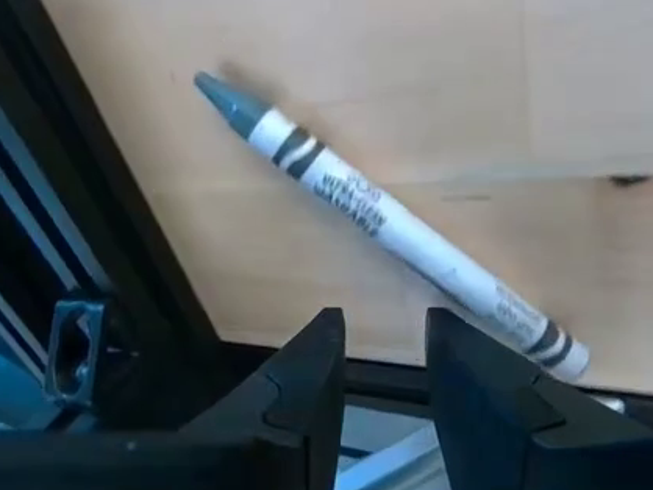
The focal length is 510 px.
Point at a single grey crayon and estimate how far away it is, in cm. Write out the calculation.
Position in the image: (386, 222)
Edge pixels: (196, 75), (583, 371)
Apparent span = √((583 − 196)² + (371 − 75)²) = 487 px
Physical span ≈ 10.0 cm
Depth = focal length × physical span / apparent span = 510 × 10.0 / 487 = 10.5 cm
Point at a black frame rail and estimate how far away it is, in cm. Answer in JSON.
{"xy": [75, 195], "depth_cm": 12.4}
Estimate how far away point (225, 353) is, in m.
0.161
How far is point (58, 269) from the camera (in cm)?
14.0
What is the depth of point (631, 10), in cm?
6.8
